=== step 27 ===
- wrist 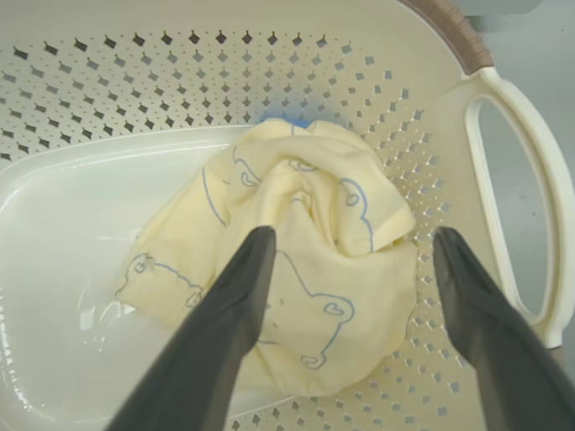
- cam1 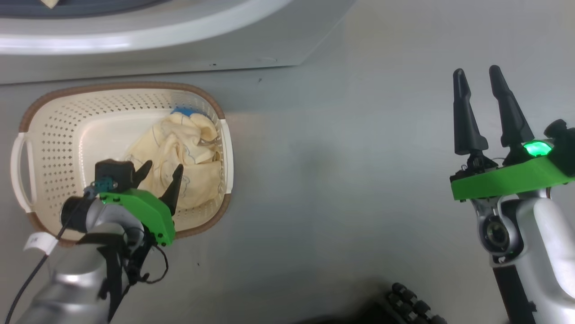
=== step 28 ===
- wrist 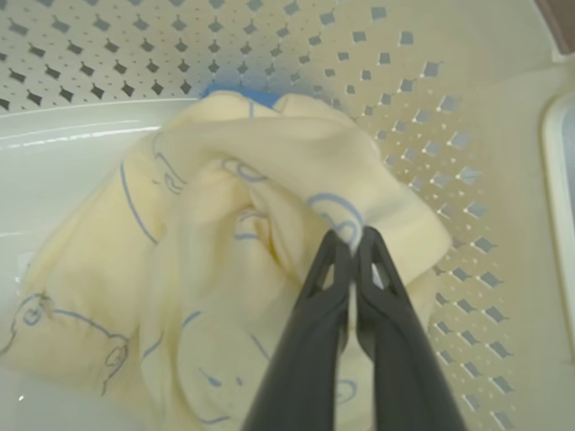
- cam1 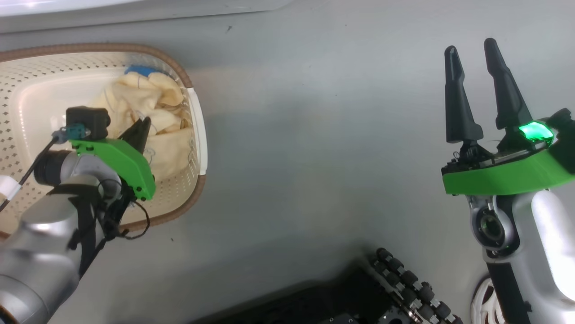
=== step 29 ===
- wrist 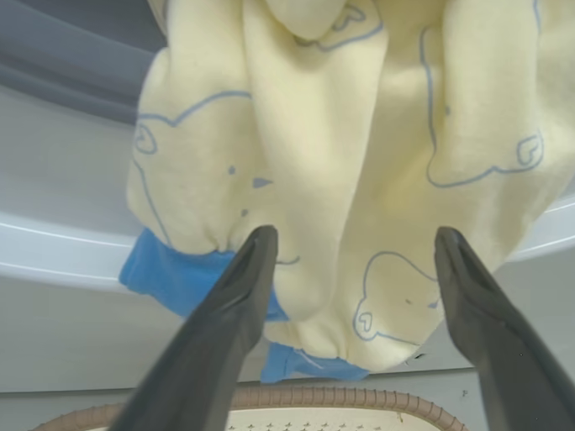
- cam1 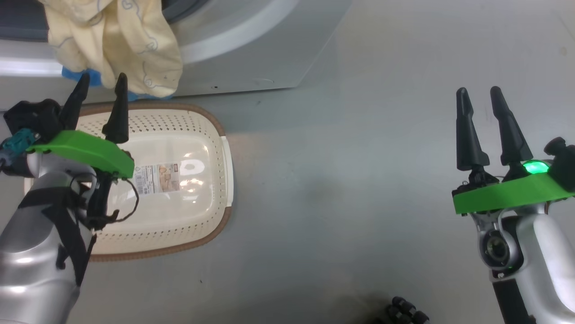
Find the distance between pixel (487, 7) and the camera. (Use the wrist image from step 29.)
4.0 in.
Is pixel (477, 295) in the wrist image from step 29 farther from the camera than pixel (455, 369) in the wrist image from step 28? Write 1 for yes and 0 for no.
0
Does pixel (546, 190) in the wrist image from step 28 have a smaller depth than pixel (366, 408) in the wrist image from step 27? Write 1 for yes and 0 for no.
1
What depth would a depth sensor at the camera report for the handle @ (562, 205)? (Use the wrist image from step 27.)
5.4 in.
